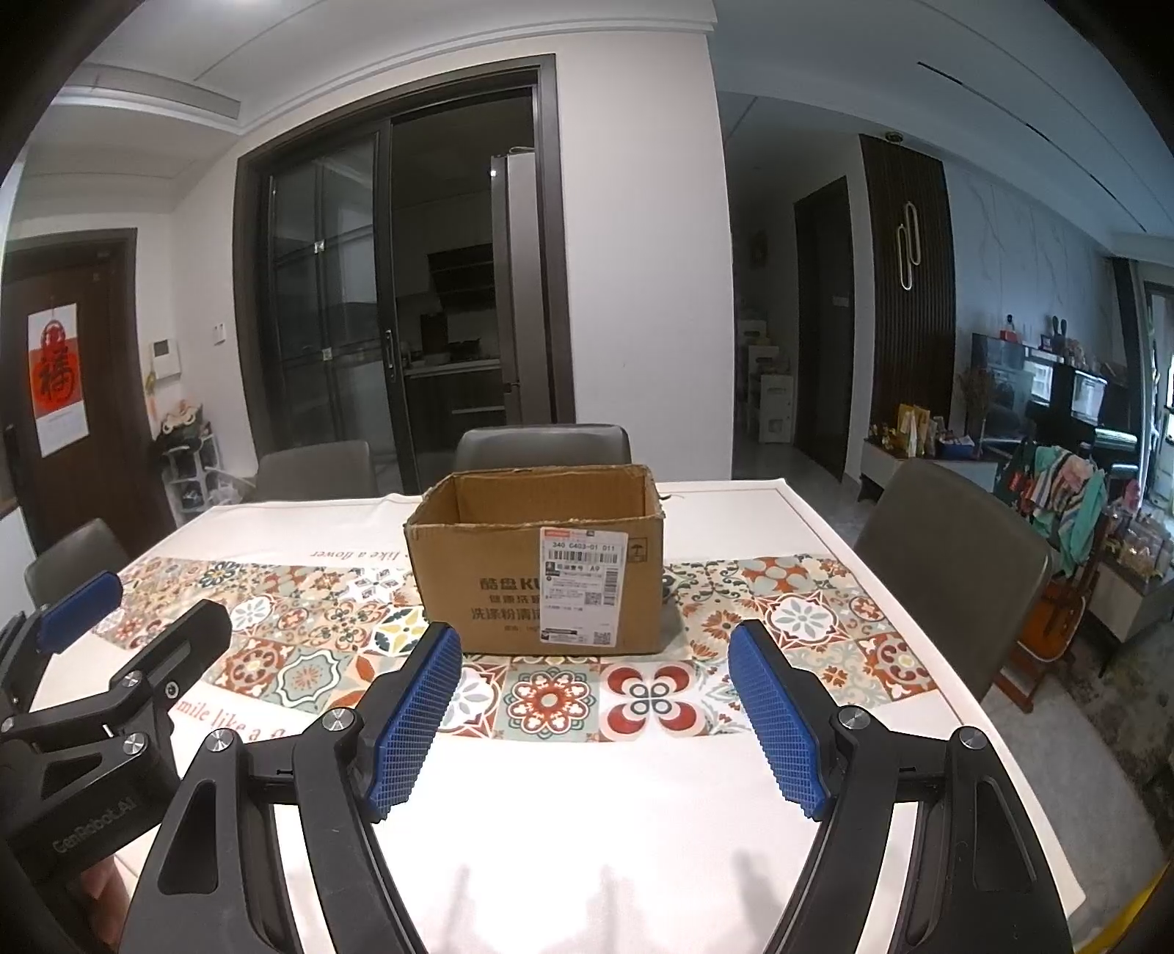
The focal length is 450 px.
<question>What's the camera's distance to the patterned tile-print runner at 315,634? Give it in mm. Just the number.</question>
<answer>465</answer>
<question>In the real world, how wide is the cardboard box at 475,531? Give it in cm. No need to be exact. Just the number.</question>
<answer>23</answer>
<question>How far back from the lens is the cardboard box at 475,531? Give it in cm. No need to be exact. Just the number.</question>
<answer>38</answer>
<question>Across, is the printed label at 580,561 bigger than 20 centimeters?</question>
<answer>No.</answer>
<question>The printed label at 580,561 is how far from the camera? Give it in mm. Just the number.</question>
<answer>385</answer>
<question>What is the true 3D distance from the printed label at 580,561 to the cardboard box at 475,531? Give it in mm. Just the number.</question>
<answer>94</answer>
